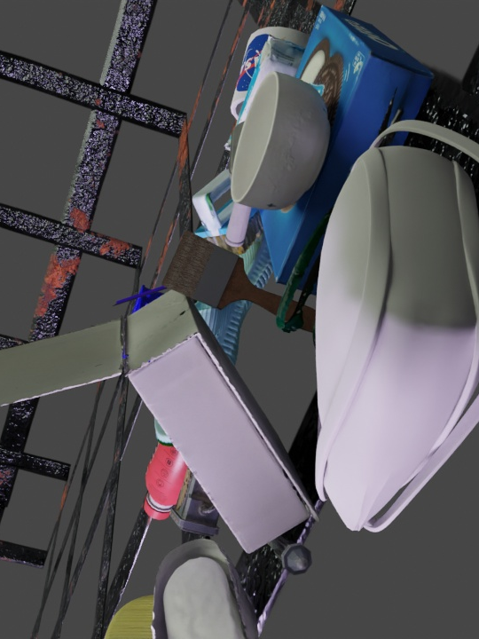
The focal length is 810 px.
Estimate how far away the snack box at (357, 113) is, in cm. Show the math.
Opposite edges: (378, 29), (279, 283)
Physical span across the view: about 24.3 cm
Span in the image = sqrt((378 - 279)^2 + (283 - 29)^2) = 273 px
Depth = focal length * physical span / span in the image = 810 * 24.3 / 273 = 72.1 cm
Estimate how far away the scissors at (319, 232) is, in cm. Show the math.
Opposite edges: (386, 115), (285, 331)
Physical span across the view: about 17.2 cm
Span in the image = sqrt((386 - 285)^2 + (331 - 115)^2) = 238 px
Depth = focal length * physical span / span in the image = 810 * 17.2 / 238 = 58.5 cm
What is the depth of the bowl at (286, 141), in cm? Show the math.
Opposite edges: (303, 81), (260, 210)
Physical span across the view: about 10.5 cm
Span in the image = sqrt((303 - 260)^2 + (210 - 81)^2) = 136 px
Depth = focal length * physical span / span in the image = 810 * 10.5 / 136 = 62.5 cm
